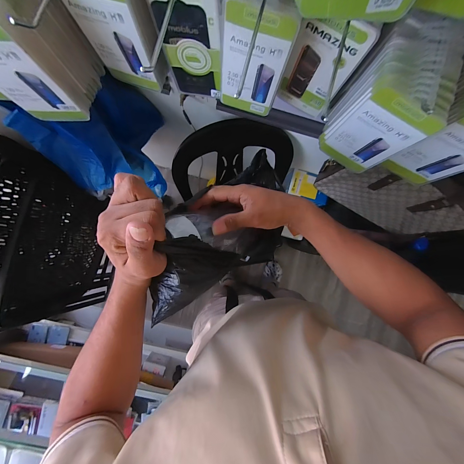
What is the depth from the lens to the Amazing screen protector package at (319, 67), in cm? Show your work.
Opposite edges: (372, 23), (312, 119)
Actual size parallel to the image plane ≈ 16.7 cm
Apparent size = √((372 − 312)² + (119 − 23)²) = 113 px
Focal length ≈ 220 px
Distance = focal length × actual size / apparent size = 220 × 16.7 / 113 = 32.5 cm
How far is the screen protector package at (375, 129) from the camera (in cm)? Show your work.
Opposite edges: (345, 167), (447, 111)
Actual size parallel to the image plane ≈ 17.2 cm
Apparent size = √((447 − 345)² + (167 − 111)²) = 116 px
Distance = focal length × actual size / apparent size = 220 × 17.2 / 116 = 32.6 cm
